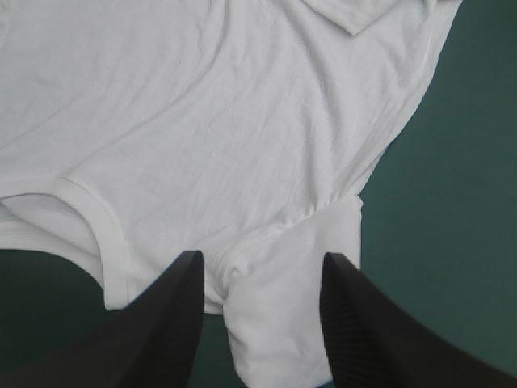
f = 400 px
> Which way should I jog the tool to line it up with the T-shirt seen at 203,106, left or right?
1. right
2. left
2
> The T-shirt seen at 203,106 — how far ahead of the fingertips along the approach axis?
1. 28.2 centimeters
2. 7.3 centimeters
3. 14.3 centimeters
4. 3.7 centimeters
1
